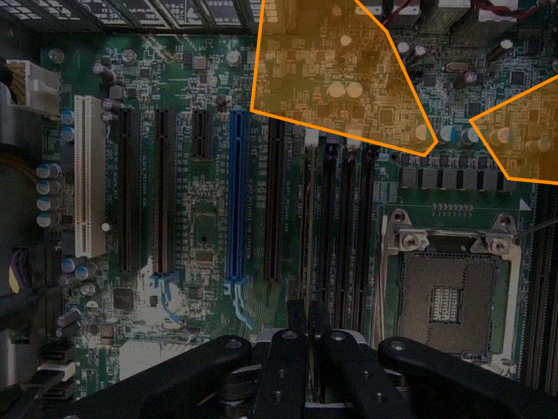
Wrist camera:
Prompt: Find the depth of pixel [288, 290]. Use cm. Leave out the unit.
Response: 19.2

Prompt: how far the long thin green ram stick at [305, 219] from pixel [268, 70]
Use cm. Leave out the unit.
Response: 8.2

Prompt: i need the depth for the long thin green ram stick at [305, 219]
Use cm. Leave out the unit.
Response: 18.6

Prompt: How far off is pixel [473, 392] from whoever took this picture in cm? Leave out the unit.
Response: 8.0

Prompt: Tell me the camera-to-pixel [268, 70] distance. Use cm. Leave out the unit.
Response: 18.3

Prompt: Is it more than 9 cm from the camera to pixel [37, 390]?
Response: yep

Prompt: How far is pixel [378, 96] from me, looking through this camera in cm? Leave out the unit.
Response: 18.1

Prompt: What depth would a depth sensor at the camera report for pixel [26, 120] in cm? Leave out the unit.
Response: 18.5

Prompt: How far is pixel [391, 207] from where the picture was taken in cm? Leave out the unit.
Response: 18.5

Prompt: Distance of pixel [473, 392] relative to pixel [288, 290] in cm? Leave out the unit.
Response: 11.9

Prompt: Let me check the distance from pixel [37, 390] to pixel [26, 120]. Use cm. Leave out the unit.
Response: 14.7

